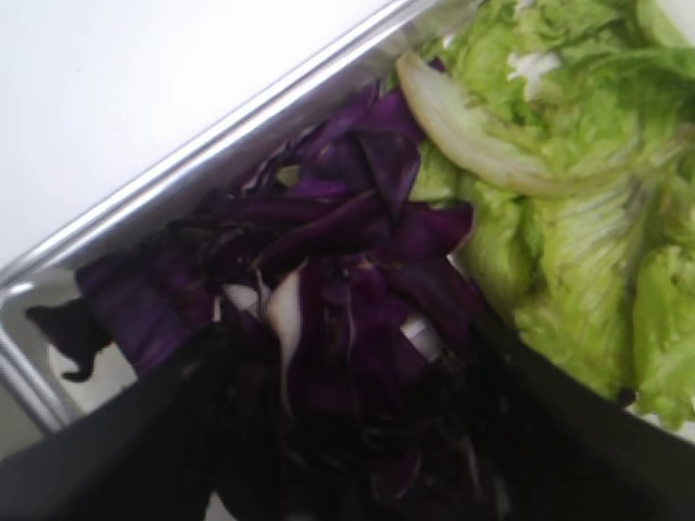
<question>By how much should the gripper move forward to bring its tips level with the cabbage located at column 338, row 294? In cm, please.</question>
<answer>1.9</answer>
